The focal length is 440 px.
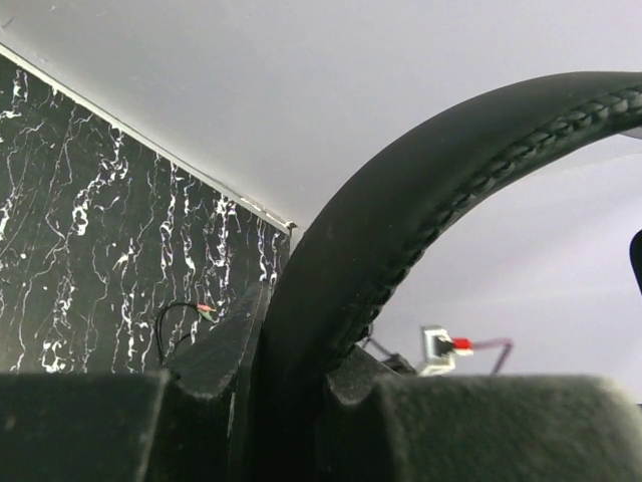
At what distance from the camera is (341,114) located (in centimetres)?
74.3

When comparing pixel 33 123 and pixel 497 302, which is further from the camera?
pixel 497 302

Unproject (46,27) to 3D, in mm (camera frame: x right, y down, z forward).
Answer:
(-364, -284, 547)

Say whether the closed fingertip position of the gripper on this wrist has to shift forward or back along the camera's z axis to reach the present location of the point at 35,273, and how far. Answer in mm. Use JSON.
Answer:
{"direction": "forward", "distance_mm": 379}

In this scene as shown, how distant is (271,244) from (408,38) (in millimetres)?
553

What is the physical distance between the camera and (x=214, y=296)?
0.813m

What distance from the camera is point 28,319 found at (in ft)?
1.674

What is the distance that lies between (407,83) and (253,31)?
0.823ft

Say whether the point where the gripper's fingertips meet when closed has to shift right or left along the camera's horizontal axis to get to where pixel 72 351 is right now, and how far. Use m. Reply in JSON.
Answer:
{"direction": "left", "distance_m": 0.317}

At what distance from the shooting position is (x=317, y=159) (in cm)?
86.1

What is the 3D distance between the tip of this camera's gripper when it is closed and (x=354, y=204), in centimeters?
6.8

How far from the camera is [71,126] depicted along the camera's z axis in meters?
0.616

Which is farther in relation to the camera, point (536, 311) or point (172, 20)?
point (536, 311)

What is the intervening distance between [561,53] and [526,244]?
1.172 feet

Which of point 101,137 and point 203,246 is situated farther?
point 203,246

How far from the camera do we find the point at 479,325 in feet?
2.770

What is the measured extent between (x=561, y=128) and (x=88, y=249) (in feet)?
2.119

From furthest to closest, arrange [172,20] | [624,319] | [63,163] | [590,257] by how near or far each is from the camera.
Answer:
[590,257], [624,319], [63,163], [172,20]

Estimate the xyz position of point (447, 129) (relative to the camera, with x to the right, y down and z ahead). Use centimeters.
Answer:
(2.5, -2.2, 8.7)

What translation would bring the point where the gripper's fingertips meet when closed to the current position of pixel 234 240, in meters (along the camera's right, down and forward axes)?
(-0.169, -0.020, 0.752)

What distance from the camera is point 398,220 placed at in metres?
0.078

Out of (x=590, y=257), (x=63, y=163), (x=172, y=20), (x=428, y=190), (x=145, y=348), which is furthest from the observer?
(x=590, y=257)

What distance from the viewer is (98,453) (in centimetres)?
3.5

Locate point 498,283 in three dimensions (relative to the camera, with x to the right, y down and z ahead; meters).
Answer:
(0.339, 0.082, 0.857)

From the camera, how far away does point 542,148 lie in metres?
0.078

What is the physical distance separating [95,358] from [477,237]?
73.4 cm

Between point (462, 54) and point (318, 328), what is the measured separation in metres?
0.654
